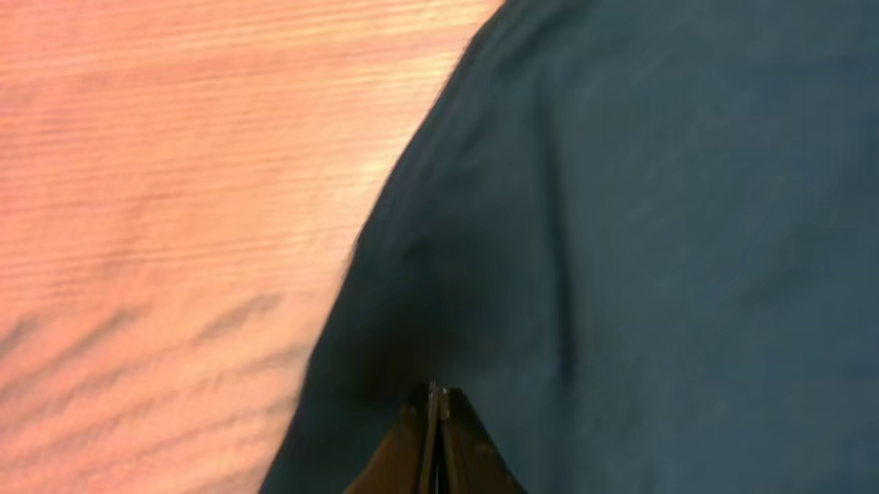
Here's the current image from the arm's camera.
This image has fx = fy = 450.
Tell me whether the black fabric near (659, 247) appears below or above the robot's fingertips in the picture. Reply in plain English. In the picture, the black fabric near (659, 247) is above the robot's fingertips.
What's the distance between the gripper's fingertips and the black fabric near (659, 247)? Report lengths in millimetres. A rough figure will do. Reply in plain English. Something like 106 millimeters.
